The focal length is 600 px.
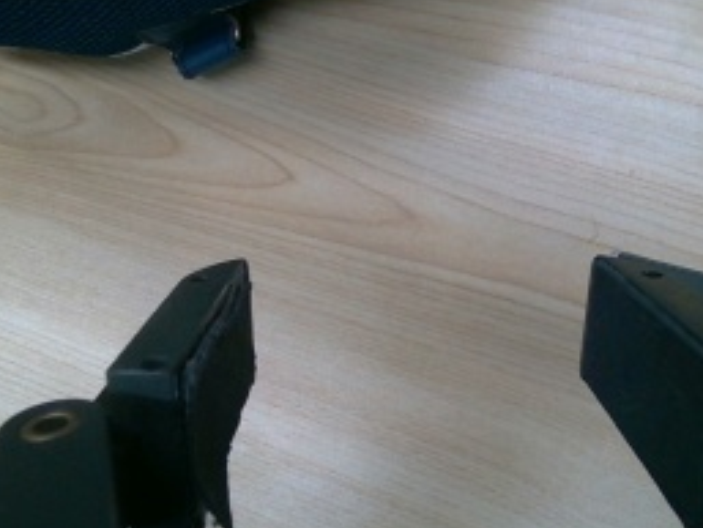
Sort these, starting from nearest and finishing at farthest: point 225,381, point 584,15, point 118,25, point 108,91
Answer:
point 225,381 < point 118,25 < point 584,15 < point 108,91

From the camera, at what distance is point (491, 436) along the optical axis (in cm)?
16.8

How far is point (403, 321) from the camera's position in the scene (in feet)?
0.578

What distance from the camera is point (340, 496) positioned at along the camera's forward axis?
0.172 metres

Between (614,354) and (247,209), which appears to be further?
(247,209)

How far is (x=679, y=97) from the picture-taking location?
0.173 m

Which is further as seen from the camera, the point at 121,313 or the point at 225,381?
the point at 121,313

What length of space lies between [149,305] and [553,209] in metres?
0.127

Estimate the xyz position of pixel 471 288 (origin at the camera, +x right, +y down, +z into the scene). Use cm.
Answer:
(3.6, 0.7, 17.4)

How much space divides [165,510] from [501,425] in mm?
117

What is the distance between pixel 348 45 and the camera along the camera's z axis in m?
0.190

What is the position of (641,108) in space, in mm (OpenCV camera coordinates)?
(87, -47, 174)

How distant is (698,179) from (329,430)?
0.130 m

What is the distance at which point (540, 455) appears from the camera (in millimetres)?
166

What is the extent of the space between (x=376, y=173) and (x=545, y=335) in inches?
2.74

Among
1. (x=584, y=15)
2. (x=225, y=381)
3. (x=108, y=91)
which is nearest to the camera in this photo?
(x=225, y=381)

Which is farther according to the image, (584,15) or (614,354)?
(584,15)

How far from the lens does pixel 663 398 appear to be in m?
0.080

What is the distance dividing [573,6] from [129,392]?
17.4cm

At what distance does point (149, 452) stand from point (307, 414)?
10.9 centimetres

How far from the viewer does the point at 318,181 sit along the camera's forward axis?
186mm

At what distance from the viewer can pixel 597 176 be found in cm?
17.3

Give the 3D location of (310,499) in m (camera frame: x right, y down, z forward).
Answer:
(-0.012, 0.068, 0.173)
